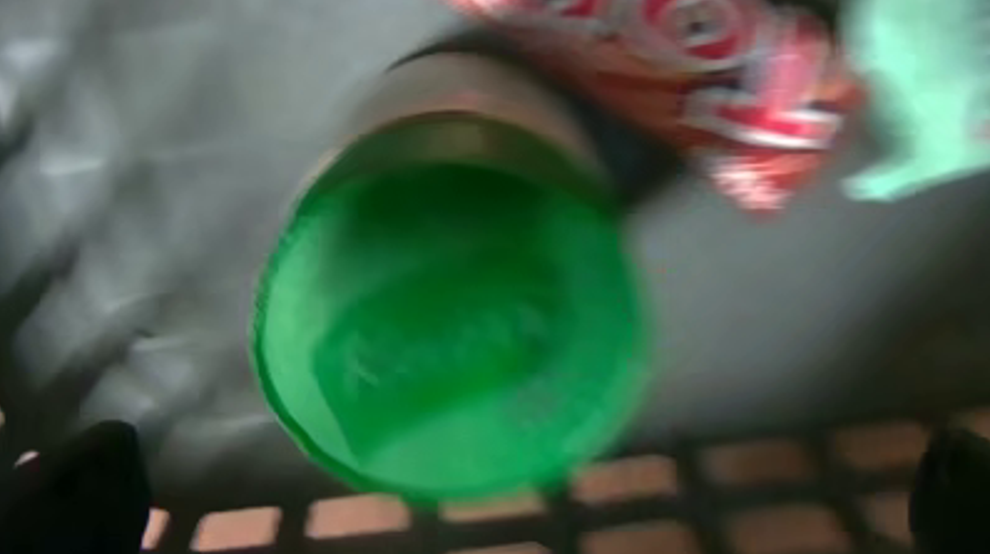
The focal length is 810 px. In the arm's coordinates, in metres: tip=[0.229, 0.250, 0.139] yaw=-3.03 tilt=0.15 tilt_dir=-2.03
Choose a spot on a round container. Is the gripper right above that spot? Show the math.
Round container: pixel (453, 349)
Spot straight below the gripper: (501, 339)
Error right in the picture ≈ -0.007 m
Error up in the picture ≈ -0.001 m
Picture right, in the arm's axes = (cos(yaw), sin(yaw)) = (cos(-3.03), sin(-3.03)) = (-0.994, -0.111)
Picture up, in the arm's axes = (-sin(yaw), cos(yaw)) = (0.111, -0.994)
Move = error right × picture right + error up × picture up = -0.007 × (-0.994, -0.111) + (-0.001) × (0.111, -0.994) = (0.007, 0.002) m
New position = tip + move = (0.229, 0.250) + (0.007, 0.002) = (0.236, 0.252) m
Length of the move = √(0.007² + 0.002²) = 0.007 m
Lined up (within 0.02 m)? 0.007 < 0.02, so yes
